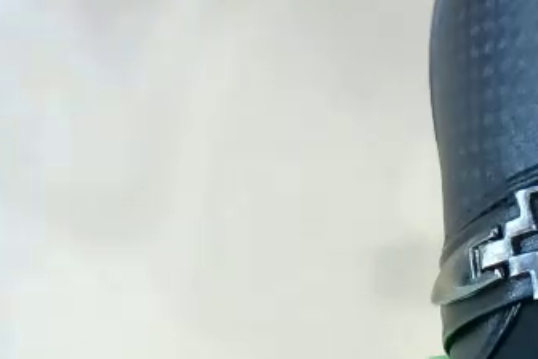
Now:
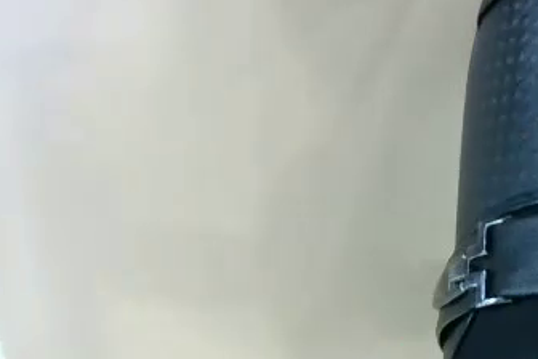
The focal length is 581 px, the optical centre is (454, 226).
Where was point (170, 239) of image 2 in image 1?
[14, 191]
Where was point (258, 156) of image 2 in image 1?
[70, 125]
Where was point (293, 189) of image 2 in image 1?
[92, 151]
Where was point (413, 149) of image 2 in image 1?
[167, 120]
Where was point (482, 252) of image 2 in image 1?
moved
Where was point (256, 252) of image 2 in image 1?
[69, 200]
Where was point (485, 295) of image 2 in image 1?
moved
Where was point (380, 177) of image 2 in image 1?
[146, 141]
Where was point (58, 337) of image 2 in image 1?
out of view
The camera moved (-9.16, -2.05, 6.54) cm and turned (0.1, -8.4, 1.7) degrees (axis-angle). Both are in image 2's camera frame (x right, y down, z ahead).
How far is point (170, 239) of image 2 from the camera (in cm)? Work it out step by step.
In image 1: (14, 191)
Lens distortion: too large to triangulate
Estimated depth ≈ 26.1 cm
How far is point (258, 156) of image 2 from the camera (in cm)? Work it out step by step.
In image 1: (70, 125)
Lens distortion: too large to triangulate
Estimated depth ≈ 23.9 cm
